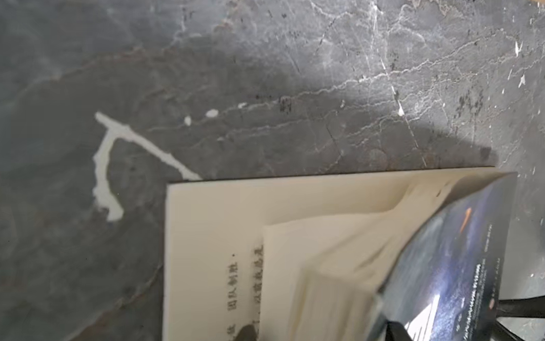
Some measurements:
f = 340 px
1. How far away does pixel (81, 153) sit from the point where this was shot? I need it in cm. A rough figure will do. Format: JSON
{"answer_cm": 9}
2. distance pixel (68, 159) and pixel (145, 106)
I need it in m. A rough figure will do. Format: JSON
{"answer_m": 0.02}
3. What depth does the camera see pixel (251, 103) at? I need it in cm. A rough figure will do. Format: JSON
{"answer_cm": 11}
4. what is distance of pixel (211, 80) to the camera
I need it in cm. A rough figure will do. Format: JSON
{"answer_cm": 10}
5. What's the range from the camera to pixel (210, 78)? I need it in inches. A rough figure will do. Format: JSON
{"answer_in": 4}
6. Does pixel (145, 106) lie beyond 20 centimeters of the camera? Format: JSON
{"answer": false}
